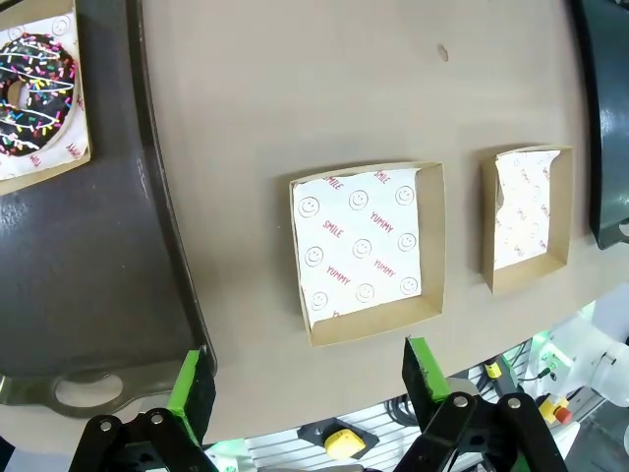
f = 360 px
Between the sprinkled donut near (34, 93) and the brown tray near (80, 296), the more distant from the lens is the brown tray.
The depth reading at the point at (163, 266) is 27 centimetres.
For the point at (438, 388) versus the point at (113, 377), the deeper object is the point at (113, 377).
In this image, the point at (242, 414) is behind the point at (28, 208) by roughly 10 centimetres.
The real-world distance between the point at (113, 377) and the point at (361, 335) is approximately 24 centimetres.
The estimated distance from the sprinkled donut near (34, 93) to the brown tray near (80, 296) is 17 centimetres.
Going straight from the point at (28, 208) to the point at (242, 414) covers 29 centimetres.
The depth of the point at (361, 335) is 31 centimetres.
